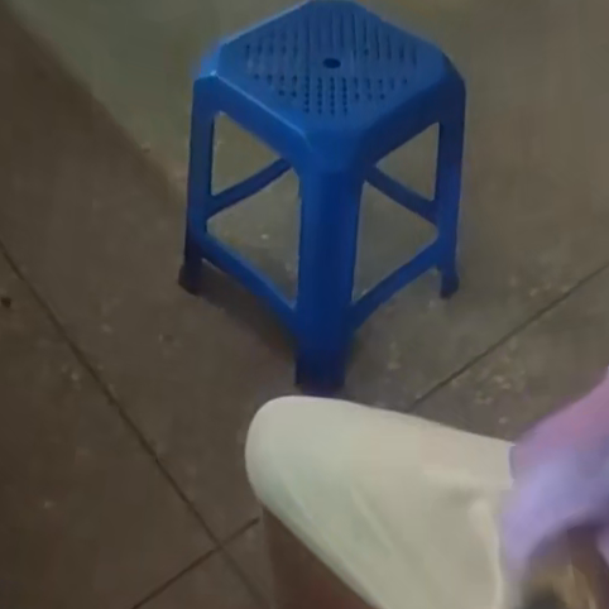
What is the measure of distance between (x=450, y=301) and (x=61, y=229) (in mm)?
688

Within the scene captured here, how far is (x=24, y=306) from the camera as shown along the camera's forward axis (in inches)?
51.12

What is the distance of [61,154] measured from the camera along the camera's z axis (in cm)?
138.7

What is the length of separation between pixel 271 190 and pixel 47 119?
18.03 inches

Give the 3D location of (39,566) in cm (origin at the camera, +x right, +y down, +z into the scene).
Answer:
(-34.4, 34.1, 100.7)

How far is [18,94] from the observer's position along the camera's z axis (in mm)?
1484

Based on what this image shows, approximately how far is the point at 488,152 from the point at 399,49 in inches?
12.87

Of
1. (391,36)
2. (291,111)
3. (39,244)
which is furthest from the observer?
(39,244)

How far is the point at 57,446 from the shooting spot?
1.140 meters

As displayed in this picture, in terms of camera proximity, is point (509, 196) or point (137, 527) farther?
point (509, 196)

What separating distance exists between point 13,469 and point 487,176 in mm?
879

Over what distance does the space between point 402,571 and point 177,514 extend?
63.3cm

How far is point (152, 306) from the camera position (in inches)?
51.43

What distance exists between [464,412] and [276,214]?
477 mm

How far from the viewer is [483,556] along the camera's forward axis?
1.589 feet

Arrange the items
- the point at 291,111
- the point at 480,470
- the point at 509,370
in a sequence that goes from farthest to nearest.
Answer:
the point at 509,370, the point at 291,111, the point at 480,470

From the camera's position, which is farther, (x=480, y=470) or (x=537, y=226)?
(x=537, y=226)

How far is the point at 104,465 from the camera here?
110.9cm

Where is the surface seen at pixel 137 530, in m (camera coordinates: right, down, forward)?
(-0.230, 0.311, 1.060)

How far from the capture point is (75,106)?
1494mm

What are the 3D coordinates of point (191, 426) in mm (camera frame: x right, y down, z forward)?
(-165, 178, 1118)

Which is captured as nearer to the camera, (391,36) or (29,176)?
(391,36)

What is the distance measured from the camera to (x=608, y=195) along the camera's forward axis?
1.486 metres
